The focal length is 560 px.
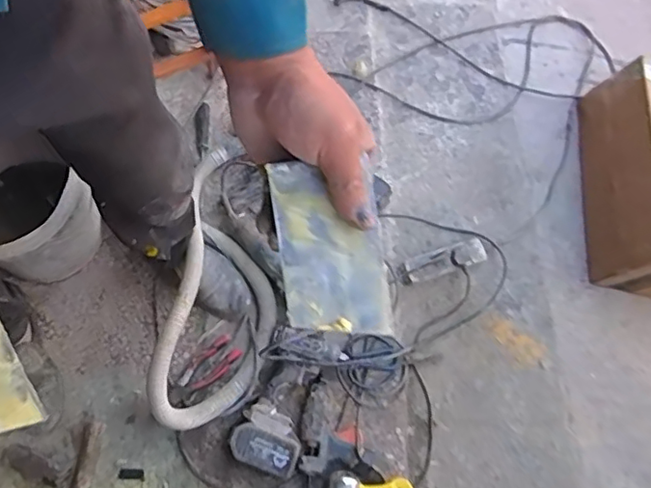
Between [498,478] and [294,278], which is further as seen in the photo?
[498,478]

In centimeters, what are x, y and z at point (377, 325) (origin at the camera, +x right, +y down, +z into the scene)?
(3.6, 5.8, 40.8)

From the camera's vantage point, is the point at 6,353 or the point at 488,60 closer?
the point at 6,353

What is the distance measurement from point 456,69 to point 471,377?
71.1 centimetres

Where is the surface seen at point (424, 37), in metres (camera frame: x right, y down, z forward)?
(0.237, -0.501, 1.376)

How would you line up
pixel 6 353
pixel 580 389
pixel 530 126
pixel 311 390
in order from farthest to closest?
pixel 530 126
pixel 580 389
pixel 311 390
pixel 6 353

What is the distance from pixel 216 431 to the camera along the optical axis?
1.039m

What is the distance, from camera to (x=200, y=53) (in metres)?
1.252

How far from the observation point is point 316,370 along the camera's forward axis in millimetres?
1053

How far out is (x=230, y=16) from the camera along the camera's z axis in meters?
0.354

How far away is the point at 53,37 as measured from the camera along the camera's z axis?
47.4 cm

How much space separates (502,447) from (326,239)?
86.1 cm

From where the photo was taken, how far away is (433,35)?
137.9 cm

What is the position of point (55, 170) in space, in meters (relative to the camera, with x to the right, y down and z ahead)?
(-0.518, -0.141, 1.026)

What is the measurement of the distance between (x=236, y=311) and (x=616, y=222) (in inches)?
31.33

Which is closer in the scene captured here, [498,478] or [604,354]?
[498,478]

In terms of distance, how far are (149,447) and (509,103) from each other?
42.52 inches

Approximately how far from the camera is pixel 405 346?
1129 millimetres

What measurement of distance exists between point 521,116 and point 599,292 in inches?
16.81

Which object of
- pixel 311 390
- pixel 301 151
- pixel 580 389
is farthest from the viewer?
pixel 580 389

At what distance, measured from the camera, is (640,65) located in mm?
1245

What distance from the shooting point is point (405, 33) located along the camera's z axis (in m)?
1.388

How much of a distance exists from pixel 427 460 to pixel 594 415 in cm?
35.2
